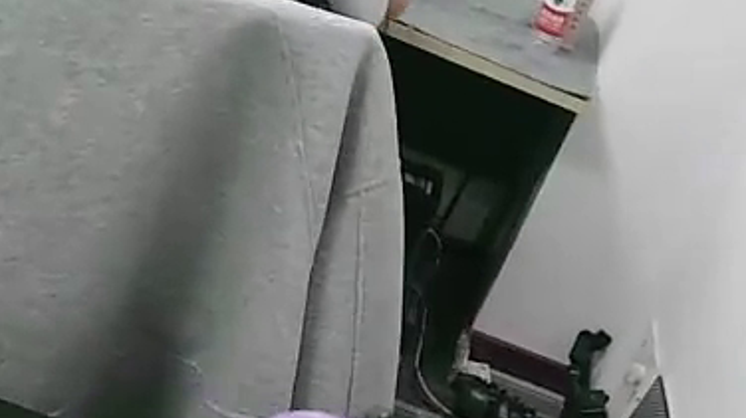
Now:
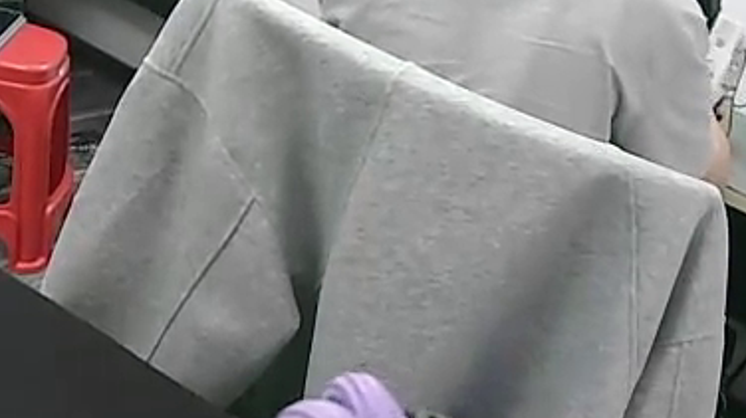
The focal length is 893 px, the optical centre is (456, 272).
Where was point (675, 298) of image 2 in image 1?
[345, 147]
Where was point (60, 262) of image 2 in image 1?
out of view
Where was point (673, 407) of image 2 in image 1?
[359, 258]
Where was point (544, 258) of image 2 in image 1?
[201, 119]
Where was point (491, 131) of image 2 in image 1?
out of view
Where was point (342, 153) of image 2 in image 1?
out of view
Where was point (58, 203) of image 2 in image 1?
out of view
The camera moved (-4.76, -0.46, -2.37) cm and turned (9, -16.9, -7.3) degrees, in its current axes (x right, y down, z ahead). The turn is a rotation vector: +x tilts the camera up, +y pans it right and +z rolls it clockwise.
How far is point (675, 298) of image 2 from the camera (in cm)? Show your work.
Match in image 1: (345, 147)
Lens distortion: small
Without the rotation = (345, 147) rotated by (-9, 16.9, 7.3) degrees = (618, 292)
Parallax in x = 618 - 675 = -57 px
Pixels from centre = 618 - 456 = 162 px
Depth = (focal length × move right - pixels from centre × move ahead) / parallax = (893 × (-4.76) - 162 × (-2.37)) / (-57) = (-4250.68 - (-383.94)) / (-57) = -3866.74 / (-57) = 67.8 cm
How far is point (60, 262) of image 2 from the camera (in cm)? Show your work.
Match in image 1: out of view, so can't triangulate
Estimated depth ≈ 83.8 cm
